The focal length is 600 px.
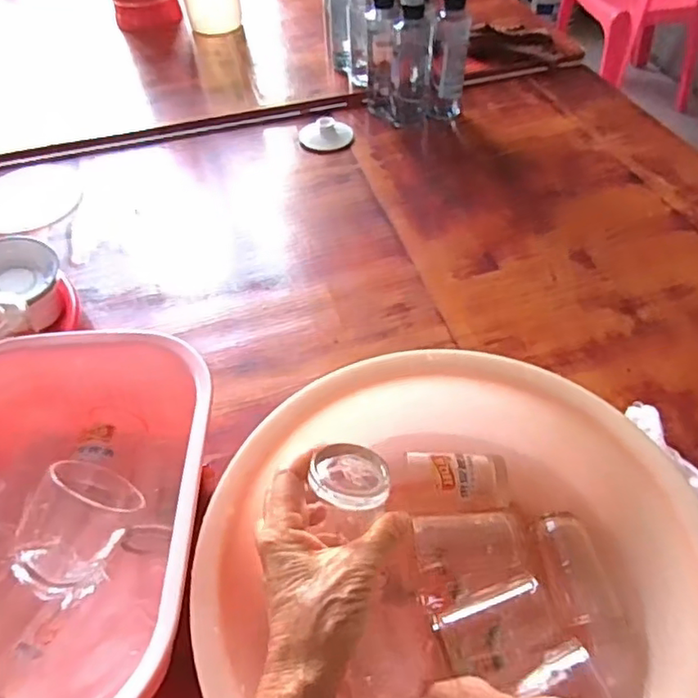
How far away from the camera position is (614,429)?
1.431 ft

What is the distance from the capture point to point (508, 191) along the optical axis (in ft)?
2.63

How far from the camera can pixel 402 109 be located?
2.995 feet

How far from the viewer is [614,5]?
1657mm

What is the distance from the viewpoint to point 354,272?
0.70m

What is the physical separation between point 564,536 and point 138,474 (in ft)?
1.13

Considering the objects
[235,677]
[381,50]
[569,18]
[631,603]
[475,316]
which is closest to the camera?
[235,677]

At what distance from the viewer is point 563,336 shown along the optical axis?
0.63 m

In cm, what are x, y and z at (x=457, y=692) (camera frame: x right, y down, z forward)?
(6.2, 19.6, 34.8)

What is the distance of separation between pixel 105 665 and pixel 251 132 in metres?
0.75

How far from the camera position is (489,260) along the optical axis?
2.316 ft

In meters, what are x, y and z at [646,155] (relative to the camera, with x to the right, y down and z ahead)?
(0.421, -0.273, 0.843)

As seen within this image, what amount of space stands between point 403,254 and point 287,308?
0.508ft

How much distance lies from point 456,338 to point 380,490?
0.31m

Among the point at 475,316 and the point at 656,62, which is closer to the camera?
the point at 475,316

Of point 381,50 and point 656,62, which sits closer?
point 381,50

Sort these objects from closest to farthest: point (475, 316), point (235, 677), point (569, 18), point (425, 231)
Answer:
point (235, 677) → point (475, 316) → point (425, 231) → point (569, 18)

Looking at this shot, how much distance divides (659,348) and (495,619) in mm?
340

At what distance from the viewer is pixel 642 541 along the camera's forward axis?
0.42 metres

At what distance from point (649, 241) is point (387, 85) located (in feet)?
1.46

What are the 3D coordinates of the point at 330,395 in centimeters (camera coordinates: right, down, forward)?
(-1.4, 3.6, 46.5)

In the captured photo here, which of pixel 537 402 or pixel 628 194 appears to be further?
pixel 628 194

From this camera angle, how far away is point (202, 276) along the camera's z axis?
2.368ft
